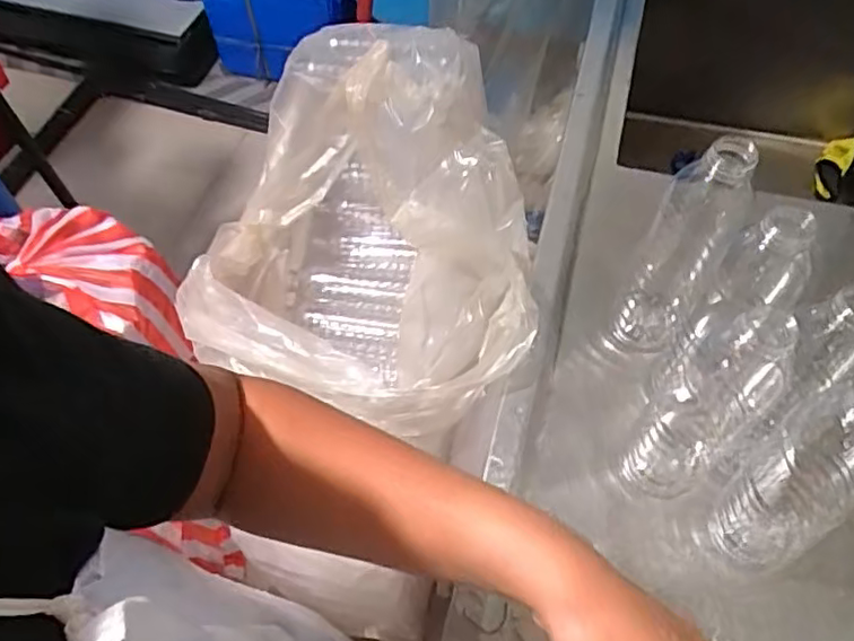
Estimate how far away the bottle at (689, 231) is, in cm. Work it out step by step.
Opposite edges: (740, 137), (631, 353)
Real size ≈ 18.5 cm
Apparent size = √((740 − 631)² + (353 − 137)²) = 242 px
Focal length ≈ 680 px
Distance = focal length × real size ÷ apparent size = 680 × 18.5 ÷ 242 = 52.0 cm
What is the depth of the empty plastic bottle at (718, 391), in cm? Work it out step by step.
Opposite edges: (793, 313), (622, 488)
Real size ≈ 16.4 cm
Apparent size = √((793 − 622)² + (488 − 313)²) = 245 px
Distance = focal length × real size ÷ apparent size = 680 × 16.4 ÷ 245 = 45.5 cm
